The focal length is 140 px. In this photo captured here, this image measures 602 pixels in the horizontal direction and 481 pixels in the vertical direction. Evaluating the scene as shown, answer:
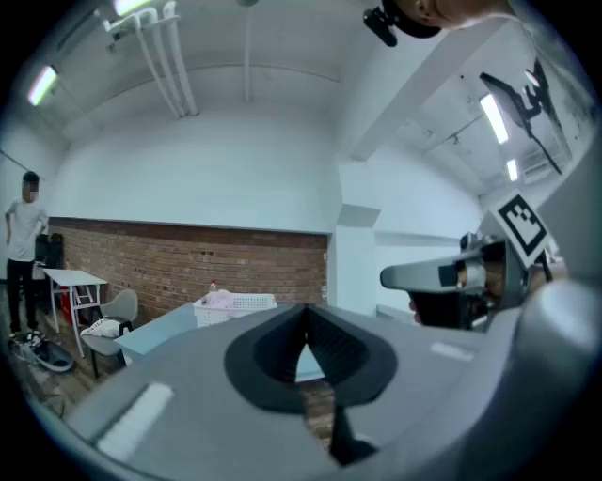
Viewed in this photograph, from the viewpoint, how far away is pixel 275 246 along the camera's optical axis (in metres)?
1.263

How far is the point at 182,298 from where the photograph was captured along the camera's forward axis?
976 mm

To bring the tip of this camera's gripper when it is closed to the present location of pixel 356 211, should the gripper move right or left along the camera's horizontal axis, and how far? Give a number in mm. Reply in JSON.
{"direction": "right", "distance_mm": 459}

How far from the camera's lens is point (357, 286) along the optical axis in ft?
3.829

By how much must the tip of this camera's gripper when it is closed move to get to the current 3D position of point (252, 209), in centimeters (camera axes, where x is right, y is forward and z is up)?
(-41.9, 102.7, 26.5)

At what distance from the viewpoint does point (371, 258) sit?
1248 mm

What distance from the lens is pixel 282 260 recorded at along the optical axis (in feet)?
4.118

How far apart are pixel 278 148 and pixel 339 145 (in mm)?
688

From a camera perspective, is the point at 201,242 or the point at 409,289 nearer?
the point at 409,289

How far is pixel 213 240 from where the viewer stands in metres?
1.139

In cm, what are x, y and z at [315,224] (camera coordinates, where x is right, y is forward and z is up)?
(12.2, 124.9, 10.0)

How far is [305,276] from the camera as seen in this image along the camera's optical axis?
4.185 feet

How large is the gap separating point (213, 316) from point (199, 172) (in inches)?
48.56

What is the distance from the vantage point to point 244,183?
1.158 meters

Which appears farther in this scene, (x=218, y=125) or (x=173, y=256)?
(x=218, y=125)

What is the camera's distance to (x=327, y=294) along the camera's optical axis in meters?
1.275

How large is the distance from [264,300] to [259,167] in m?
1.121

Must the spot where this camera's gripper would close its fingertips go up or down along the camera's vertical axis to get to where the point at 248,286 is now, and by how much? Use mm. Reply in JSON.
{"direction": "down", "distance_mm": 388}

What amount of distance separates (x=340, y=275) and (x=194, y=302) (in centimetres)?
129.5

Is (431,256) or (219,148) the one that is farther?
(431,256)

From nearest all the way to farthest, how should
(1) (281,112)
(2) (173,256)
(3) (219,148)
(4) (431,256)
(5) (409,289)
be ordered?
(5) (409,289)
(2) (173,256)
(3) (219,148)
(1) (281,112)
(4) (431,256)

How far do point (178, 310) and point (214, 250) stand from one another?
572mm

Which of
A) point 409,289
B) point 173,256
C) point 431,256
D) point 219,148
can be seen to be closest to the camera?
point 409,289

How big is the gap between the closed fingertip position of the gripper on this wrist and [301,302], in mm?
1245

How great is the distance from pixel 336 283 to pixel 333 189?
838 mm

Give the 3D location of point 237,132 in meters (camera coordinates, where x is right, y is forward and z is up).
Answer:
(-0.682, 1.236, 1.088)

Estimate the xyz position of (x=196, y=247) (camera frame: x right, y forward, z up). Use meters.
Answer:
(-0.941, 1.091, -0.110)
